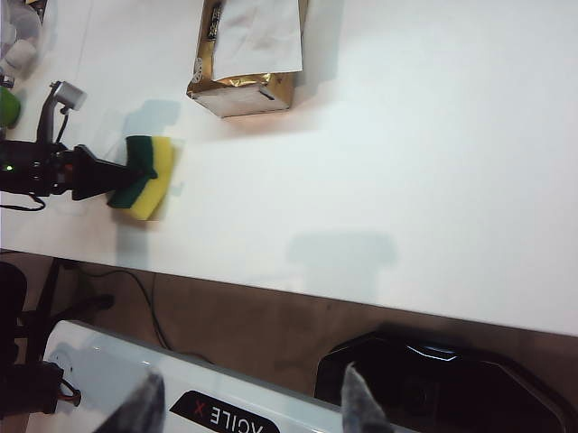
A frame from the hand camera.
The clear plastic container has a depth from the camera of 77.4 centimeters.
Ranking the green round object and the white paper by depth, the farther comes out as the green round object.
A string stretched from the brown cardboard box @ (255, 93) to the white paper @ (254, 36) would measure 4.9 centimeters.
